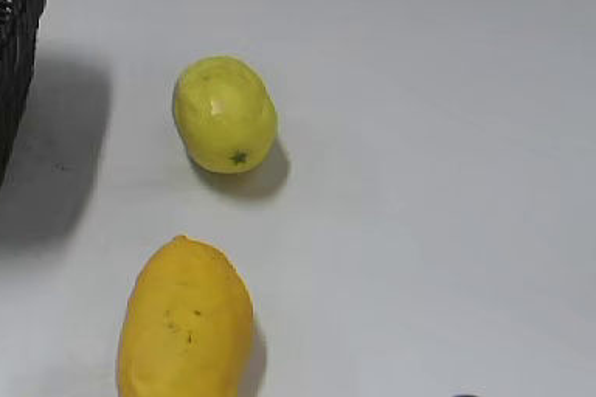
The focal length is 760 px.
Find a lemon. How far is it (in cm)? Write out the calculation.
Pixel: (222, 113)
Edges: (225, 56), (225, 174)
Size in the image = 174 - 56 = 118 px
Physical size ≈ 6.6 cm
Distance = focal length * physical size / size in the image = 760 * 6.6 / 118 = 42.5 cm
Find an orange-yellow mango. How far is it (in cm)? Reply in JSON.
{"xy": [183, 348], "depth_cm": 31.5}
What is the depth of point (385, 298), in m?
0.39
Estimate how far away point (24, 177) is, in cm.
43.8
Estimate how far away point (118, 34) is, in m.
0.52
